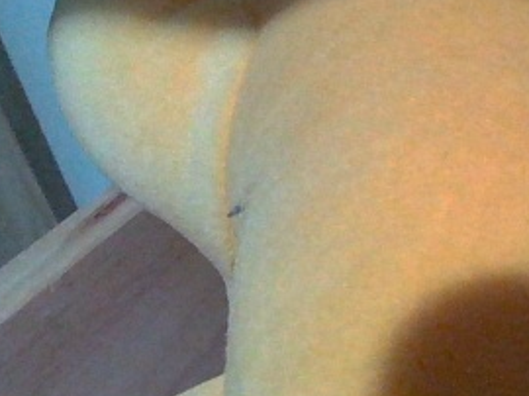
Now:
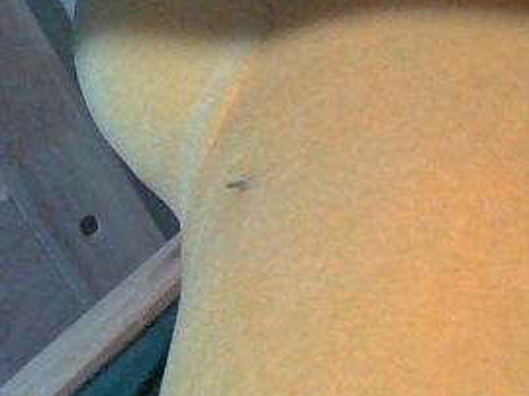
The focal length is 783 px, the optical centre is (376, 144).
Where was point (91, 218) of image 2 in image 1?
out of view
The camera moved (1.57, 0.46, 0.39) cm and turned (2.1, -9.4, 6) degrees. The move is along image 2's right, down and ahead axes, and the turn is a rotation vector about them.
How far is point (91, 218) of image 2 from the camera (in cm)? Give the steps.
In image 1: out of view, so can't triangulate
Estimated depth: about 45.9 cm
